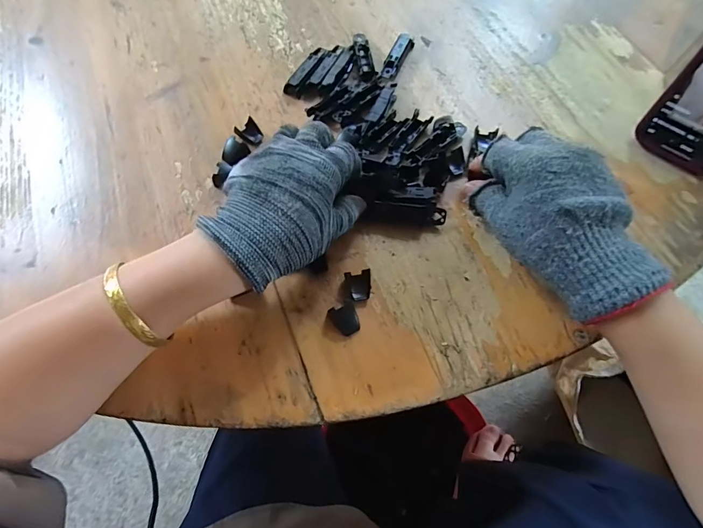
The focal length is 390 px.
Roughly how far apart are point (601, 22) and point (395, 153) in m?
0.302

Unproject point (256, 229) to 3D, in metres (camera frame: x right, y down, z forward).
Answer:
(-0.055, -0.020, 0.226)

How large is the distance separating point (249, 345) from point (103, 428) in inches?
38.59

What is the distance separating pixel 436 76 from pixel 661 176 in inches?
8.64

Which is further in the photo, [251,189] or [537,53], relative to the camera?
[537,53]

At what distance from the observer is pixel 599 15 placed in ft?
1.404

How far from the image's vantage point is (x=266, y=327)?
0.905 feet

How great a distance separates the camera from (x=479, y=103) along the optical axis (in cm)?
36.8

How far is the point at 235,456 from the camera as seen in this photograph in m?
0.472

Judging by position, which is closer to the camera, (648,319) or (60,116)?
(648,319)

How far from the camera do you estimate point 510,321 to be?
0.276 metres

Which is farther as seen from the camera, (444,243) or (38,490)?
(444,243)

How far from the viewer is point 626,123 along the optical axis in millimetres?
355

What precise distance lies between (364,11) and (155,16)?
0.229 m

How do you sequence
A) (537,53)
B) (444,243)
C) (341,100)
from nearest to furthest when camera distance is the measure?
(444,243) → (341,100) → (537,53)

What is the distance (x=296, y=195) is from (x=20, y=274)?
232mm

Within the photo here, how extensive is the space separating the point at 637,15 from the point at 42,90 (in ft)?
2.069

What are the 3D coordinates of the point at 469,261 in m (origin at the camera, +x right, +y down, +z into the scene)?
(0.090, -0.002, 0.296)

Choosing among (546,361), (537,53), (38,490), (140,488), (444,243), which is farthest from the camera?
(140,488)

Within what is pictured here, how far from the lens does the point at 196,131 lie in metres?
0.353

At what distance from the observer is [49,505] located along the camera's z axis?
0.218 metres

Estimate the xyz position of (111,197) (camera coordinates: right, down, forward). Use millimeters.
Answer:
(-202, -56, 326)

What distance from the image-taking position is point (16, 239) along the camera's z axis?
310 mm
